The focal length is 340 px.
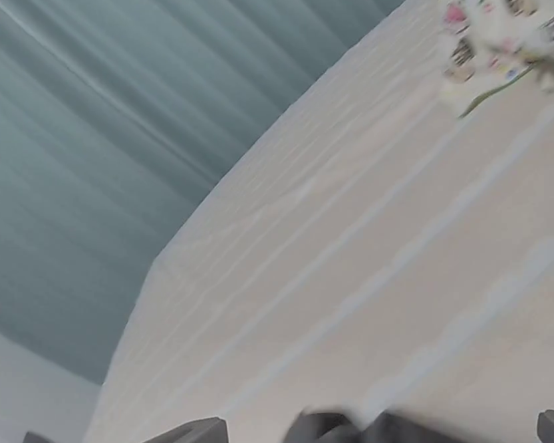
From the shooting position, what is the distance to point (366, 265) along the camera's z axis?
0.248 metres

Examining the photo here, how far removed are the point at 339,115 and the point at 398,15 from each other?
0.499 meters

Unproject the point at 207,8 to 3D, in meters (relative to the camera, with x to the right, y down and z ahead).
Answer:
(-0.296, -0.792, 1.228)

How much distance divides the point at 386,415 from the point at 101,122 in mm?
1566

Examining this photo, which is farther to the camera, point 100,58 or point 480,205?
point 100,58

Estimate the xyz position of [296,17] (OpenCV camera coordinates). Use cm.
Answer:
(4.3, -78.4, 124.7)

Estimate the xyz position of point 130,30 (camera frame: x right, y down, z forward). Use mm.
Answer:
(-590, -723, 1249)

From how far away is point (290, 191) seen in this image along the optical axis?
0.494m

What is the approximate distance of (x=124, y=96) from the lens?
1360 millimetres

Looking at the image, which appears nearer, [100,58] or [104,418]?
[104,418]

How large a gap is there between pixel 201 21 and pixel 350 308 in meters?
1.352

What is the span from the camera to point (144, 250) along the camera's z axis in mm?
1685

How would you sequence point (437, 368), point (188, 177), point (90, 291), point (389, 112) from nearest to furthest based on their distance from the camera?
point (437, 368), point (389, 112), point (188, 177), point (90, 291)

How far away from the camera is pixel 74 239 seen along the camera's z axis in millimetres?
1645

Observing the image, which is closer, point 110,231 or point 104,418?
point 104,418

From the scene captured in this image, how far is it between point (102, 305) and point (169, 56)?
1.304m

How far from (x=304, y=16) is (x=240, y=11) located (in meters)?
0.242

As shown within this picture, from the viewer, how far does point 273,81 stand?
1.358m

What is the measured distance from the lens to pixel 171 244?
49.05 inches

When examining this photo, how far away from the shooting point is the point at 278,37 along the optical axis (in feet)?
4.204

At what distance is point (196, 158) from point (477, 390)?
1473mm

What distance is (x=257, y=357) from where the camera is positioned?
0.295 m

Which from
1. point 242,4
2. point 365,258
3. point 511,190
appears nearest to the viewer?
point 511,190
